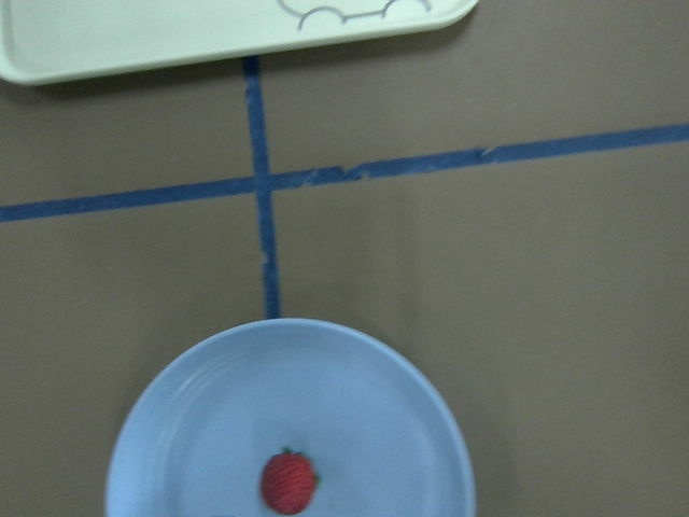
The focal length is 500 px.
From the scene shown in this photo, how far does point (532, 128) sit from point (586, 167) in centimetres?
3.8

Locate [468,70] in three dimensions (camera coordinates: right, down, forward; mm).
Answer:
(72, -110, 293)

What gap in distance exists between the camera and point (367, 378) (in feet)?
0.939

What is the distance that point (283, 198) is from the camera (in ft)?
0.981

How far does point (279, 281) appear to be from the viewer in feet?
0.978

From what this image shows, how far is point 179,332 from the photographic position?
0.301 meters

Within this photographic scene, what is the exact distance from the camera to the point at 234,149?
30.1 cm

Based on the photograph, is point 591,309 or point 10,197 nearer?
point 591,309

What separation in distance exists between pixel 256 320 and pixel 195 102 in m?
0.137

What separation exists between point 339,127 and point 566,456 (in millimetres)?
232

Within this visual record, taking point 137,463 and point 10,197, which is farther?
point 10,197

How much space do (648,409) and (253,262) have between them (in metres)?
0.243

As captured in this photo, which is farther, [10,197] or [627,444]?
[10,197]

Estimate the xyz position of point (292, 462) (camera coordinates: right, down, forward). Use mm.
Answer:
(-31, 118, 286)

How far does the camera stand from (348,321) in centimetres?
29.5

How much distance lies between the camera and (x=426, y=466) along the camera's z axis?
0.925ft

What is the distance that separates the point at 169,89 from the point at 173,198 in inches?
2.63

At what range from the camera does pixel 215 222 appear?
30.1 cm

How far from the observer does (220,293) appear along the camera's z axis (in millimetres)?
300

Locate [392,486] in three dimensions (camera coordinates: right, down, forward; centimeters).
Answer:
(2.7, 13.1, 28.5)

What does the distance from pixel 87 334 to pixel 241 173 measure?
0.136 meters
